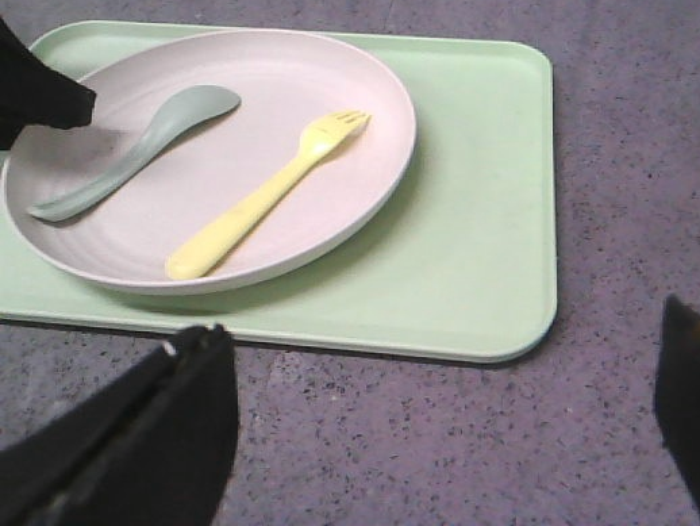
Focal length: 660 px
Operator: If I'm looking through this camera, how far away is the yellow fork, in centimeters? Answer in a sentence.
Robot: It's about 33.7 cm away.
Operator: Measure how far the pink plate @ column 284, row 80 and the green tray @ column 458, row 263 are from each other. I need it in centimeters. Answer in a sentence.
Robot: That's roughly 19.5 cm.
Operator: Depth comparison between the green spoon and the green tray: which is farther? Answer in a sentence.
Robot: The green spoon is further away.
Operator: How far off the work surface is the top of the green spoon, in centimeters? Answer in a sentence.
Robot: It reaches 2.0 cm.
